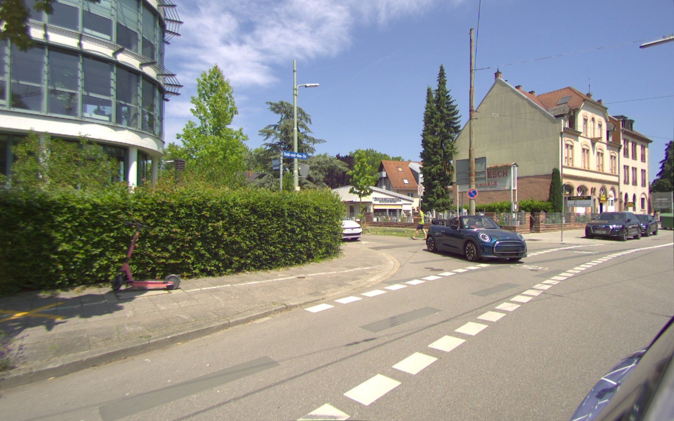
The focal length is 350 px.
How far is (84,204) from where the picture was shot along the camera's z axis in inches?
251

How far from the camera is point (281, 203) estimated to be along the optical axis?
866cm

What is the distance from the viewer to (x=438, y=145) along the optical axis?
42806 mm

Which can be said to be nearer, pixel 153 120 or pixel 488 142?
pixel 153 120

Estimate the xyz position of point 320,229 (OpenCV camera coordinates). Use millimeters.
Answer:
(-345, 650, 10091)

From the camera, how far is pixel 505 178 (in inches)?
947

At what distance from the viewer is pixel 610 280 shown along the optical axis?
7.49 metres

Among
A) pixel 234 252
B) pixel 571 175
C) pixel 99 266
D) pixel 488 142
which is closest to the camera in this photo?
pixel 99 266

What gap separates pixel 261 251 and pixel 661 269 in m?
10.3

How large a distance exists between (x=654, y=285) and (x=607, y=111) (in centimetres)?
4324

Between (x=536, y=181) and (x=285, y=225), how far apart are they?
34834 millimetres

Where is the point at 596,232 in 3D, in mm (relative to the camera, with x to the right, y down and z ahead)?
(15965, 1499, 21077)

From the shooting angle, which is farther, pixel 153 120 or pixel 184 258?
pixel 153 120

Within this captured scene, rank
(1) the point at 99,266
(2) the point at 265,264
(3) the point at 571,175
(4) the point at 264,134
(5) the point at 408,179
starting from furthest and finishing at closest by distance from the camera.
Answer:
1. (4) the point at 264,134
2. (5) the point at 408,179
3. (3) the point at 571,175
4. (2) the point at 265,264
5. (1) the point at 99,266

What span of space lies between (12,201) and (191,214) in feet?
9.34

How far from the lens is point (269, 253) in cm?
868

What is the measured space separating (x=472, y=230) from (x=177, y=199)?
8417 mm

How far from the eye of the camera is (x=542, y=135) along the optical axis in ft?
116

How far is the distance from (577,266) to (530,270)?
1.65 meters

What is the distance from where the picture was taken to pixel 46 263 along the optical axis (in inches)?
238

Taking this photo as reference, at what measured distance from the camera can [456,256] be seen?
11503mm

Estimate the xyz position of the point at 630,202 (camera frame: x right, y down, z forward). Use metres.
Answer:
(33.00, -0.47, 38.55)

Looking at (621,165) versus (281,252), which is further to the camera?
(621,165)
